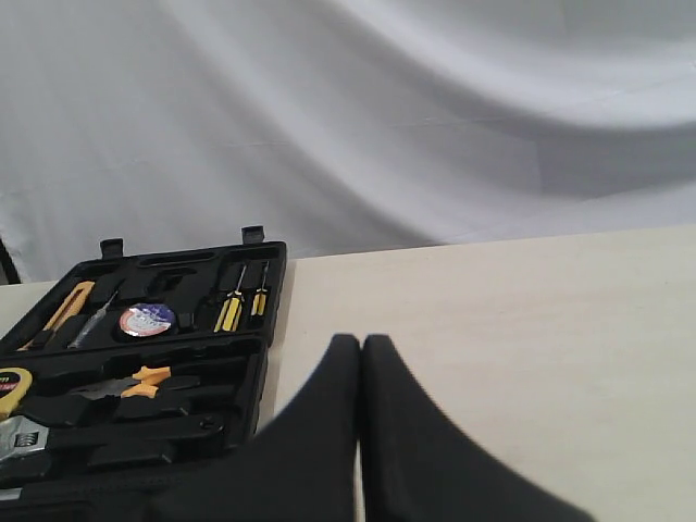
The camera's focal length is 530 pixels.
Am I right that the tape roll at pixel 147,320 is wider than 100 mm?

nope

From this vantage point, how far off is the toolbox at pixel 262,371?

459 mm

